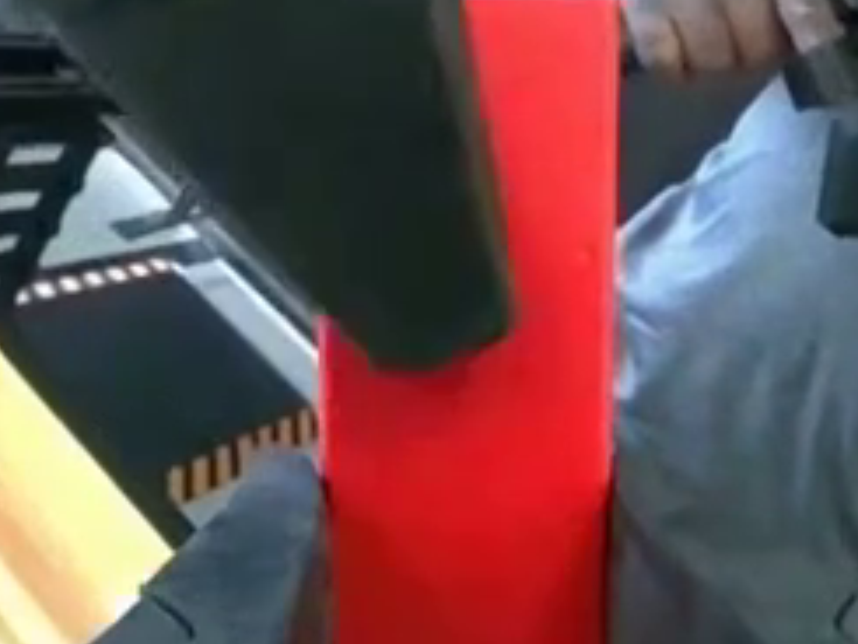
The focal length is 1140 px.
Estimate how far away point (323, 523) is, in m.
0.090
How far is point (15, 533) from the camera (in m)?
0.492
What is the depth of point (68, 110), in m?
0.772
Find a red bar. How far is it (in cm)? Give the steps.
Pixel: (467, 446)
Endpoints: (325, 422), (609, 427)
Size in pixels = sqrt((609 - 325)^2 + (427 - 422)^2) = 284 px
True size: about 2.4 cm
Depth = focal length * true size / size in pixels = 1140 * 2.4 / 284 = 9.6 cm
